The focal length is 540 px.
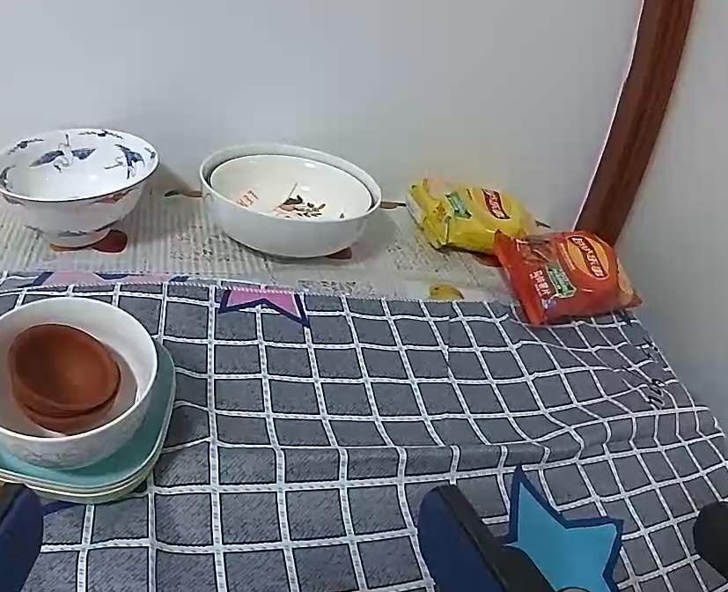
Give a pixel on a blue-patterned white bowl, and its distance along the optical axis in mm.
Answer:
[73,183], 545 mm

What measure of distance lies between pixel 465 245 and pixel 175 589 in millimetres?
505

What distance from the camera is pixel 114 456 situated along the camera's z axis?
279 mm

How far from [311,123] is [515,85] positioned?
0.970 feet

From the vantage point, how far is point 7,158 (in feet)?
1.552

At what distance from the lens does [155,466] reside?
31.3cm

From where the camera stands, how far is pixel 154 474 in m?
0.310

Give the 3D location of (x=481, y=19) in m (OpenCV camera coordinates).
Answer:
(0.169, -0.354, 0.632)

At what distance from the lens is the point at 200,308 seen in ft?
1.475

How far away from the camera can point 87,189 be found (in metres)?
0.552

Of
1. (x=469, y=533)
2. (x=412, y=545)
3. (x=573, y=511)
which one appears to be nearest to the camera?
(x=469, y=533)

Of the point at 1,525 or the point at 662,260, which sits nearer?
the point at 1,525

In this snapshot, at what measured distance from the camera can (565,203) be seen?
33.29 inches

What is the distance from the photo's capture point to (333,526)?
32.5cm

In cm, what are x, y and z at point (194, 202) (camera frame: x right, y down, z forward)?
(-19.8, -11.4, 61.7)

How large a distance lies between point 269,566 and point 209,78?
517 millimetres

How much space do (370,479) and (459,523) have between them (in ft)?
0.873

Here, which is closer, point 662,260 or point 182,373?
point 182,373
